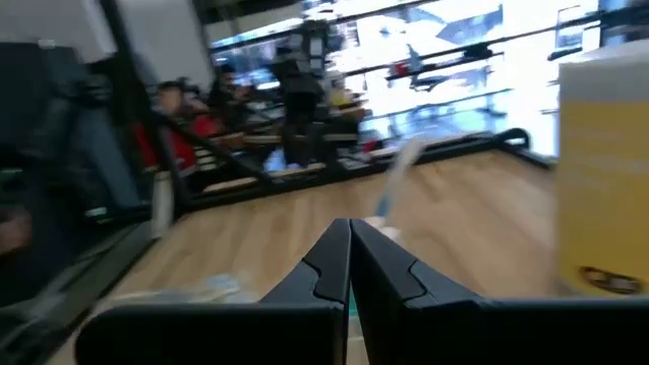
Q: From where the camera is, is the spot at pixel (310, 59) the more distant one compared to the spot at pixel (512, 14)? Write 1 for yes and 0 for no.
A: 0
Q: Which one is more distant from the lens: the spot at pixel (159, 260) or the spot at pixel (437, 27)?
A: The spot at pixel (437, 27) is farther.
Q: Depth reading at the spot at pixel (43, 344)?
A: It's about 0.384 metres away.
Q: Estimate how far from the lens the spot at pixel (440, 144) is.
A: 0.772 metres or so.
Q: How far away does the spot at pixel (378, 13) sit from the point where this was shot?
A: 3.992 metres from the camera.
